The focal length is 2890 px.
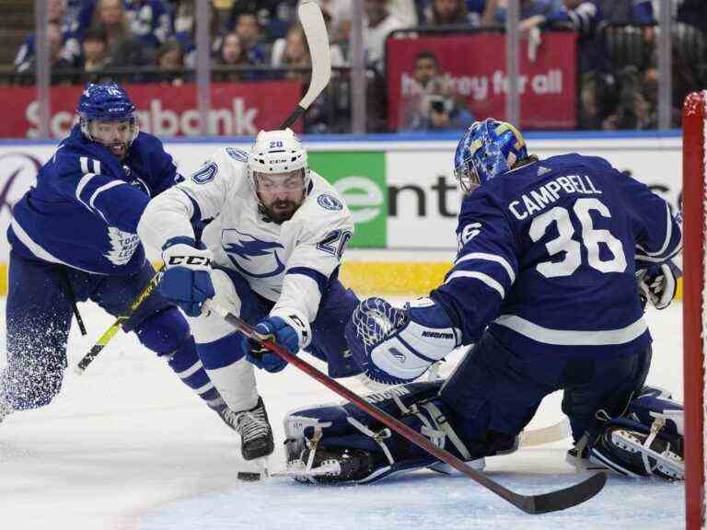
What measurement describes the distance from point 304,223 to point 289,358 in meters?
0.69

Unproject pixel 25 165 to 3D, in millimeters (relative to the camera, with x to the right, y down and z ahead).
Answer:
(-1634, -497, 14406)

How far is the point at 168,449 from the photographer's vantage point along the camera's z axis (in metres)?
7.57

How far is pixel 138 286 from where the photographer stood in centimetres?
812

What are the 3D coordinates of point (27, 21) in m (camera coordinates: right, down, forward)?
(-1.71, -1.28, 15.16)

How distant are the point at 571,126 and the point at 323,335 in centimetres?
616

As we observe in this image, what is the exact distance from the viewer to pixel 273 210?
6812 millimetres

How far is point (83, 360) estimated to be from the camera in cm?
829

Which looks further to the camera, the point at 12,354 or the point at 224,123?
the point at 224,123

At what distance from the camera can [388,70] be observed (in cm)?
1363

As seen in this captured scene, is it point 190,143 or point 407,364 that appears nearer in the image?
point 407,364

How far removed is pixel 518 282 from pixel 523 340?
139mm

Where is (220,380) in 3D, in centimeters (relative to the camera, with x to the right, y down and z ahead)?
(-32, 28, 698)

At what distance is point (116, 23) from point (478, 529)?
357 inches

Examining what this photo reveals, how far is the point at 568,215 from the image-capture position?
20.0 ft

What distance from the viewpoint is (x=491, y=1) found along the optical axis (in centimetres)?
1341

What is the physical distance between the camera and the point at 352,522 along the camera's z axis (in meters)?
5.77

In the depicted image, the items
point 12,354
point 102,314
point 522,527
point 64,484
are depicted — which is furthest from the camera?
point 102,314

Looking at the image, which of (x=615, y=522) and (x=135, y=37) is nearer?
(x=615, y=522)

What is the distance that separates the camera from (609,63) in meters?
13.0

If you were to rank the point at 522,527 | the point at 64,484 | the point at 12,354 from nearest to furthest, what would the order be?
the point at 522,527 < the point at 64,484 < the point at 12,354

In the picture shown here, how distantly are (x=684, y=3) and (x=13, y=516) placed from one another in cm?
728

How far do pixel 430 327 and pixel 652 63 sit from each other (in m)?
7.22
